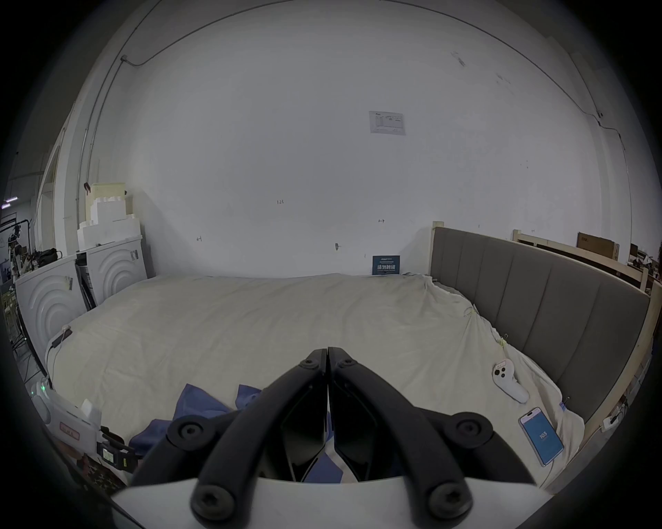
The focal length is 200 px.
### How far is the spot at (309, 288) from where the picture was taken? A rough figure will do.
about 0.98 m

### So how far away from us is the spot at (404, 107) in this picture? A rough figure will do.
about 0.93 m

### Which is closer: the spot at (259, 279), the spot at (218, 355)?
the spot at (218, 355)

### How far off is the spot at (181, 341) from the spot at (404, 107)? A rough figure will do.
about 1.65 m

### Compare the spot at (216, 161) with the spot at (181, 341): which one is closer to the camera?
the spot at (181, 341)

